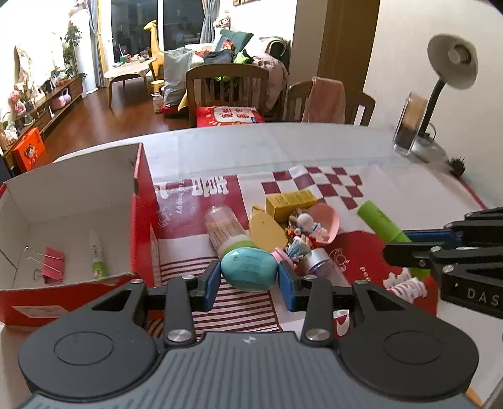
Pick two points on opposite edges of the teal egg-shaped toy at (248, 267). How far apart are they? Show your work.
True span ≈ 2.9 cm
Endpoints: (246, 291), (251, 247)
Apparent span = √((251 - 246)² + (291 - 247)²) = 44 px
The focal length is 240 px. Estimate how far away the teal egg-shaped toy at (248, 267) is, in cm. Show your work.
Depth = focal length · true span / apparent span = 240 · 2.9 / 44 = 15.8 cm
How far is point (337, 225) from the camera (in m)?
0.319
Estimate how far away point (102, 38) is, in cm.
285.3
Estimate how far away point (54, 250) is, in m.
0.255
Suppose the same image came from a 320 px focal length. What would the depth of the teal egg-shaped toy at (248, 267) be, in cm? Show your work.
Depth = focal length · true span / apparent span = 320 · 2.9 / 44 = 21.1 cm
